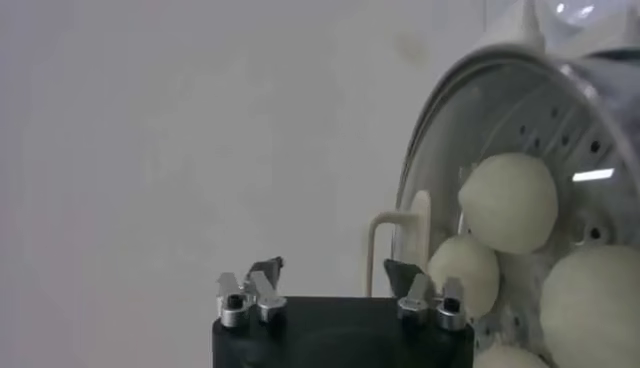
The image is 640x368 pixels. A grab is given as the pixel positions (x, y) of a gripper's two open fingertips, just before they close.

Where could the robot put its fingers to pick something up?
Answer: [[496, 153], [515, 261]]

